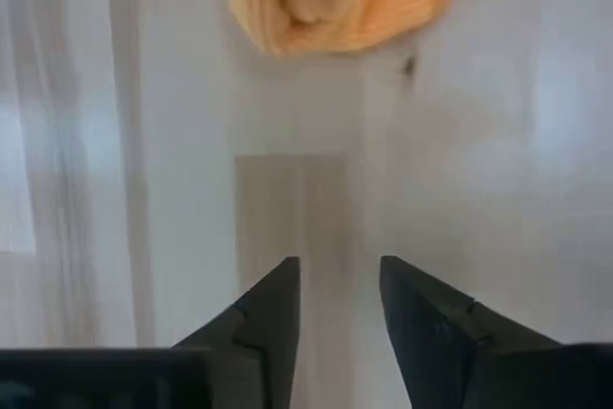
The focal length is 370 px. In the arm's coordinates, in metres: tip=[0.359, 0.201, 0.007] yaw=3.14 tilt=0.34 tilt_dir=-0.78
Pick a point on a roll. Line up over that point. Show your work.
Roll: at (332, 26)
Where the gripper would land: (349, 255)
Error right in the picture ≈ -0.005 m
Error up in the picture ≈ 0.071 m
Picture right, in the arm's axes = (cos(yaw), sin(yaw)) = (cos(3.14), sin(3.14)) = (-1.000, 0.002)
Picture up, in the arm's axes = (-sin(yaw), cos(yaw)) = (-0.002, -1.000)
Move = error right × picture right + error up × picture up = -0.005 × (-1.000, 0.002) + 0.071 × (-0.002, -1.000) = (0.005, -0.071) m
Target = tip + move = (0.359, 0.201) + (0.005, -0.071) = (0.364, 0.130) m
Distance to move = √(0.005² + (-0.071)²) = 0.071 m
Lined up before moving (within 0.02 m)? 0.071 ≥ 0.02, so no
